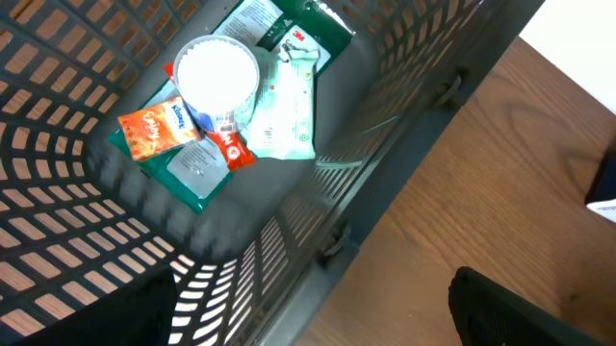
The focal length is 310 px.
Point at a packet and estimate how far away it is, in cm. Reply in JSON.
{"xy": [159, 129], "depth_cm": 34.7}
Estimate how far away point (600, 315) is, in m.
0.47
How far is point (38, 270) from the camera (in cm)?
21.7
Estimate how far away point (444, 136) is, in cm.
45.8
